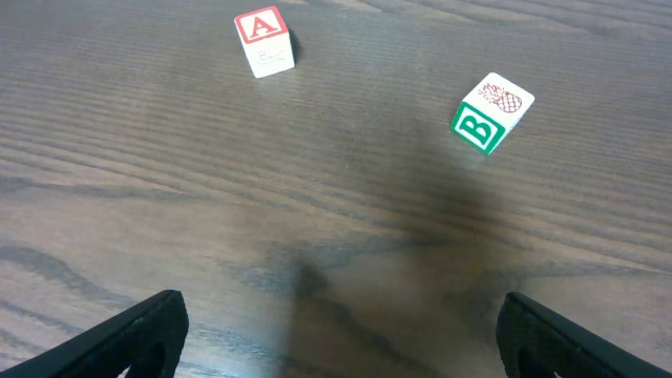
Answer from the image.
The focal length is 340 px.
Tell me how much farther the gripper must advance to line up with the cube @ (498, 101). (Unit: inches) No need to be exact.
Approx. 5 in.

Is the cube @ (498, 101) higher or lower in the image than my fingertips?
Higher.

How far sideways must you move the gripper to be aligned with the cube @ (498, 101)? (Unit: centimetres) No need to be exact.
Right 9 cm.

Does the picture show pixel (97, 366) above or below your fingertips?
Below.

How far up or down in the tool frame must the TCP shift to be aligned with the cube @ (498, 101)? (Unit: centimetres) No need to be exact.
Up 3 cm.

